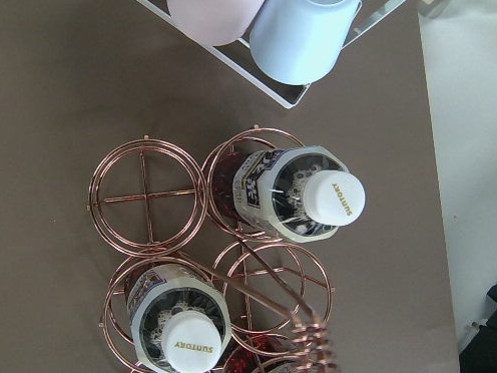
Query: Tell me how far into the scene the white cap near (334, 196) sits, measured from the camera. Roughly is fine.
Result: About 253 millimetres
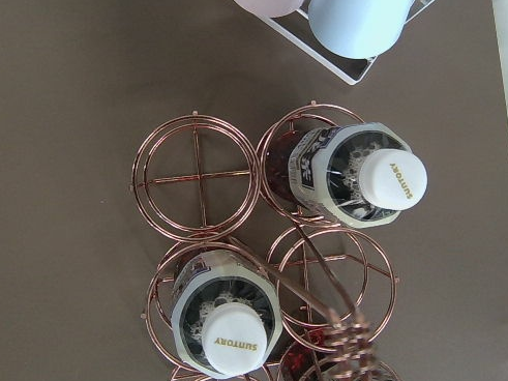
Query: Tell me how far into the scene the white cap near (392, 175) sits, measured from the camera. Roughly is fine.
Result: About 237 millimetres
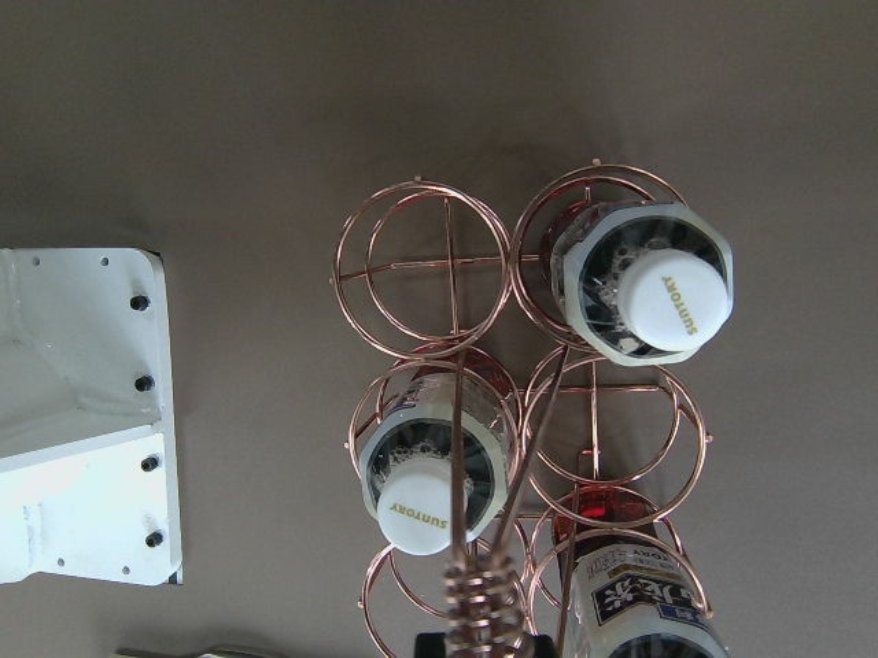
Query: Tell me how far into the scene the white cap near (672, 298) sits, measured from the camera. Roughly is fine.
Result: About 195 millimetres
